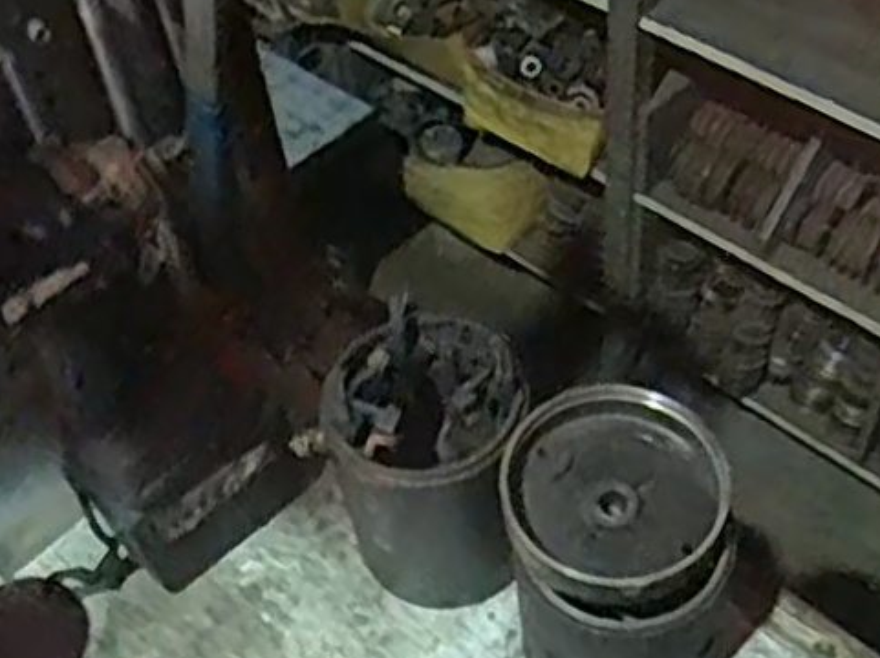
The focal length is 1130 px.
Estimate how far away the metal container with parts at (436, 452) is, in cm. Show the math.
Edges: (404, 296), (405, 602)
Real size ≈ 17.7 cm
Size in pixels = √((405 - 404)² + (602 - 296)²) = 306 px
Distance from the camera = focal length × real size / size in pixels = 1130 × 17.7 / 306 = 65.4 cm
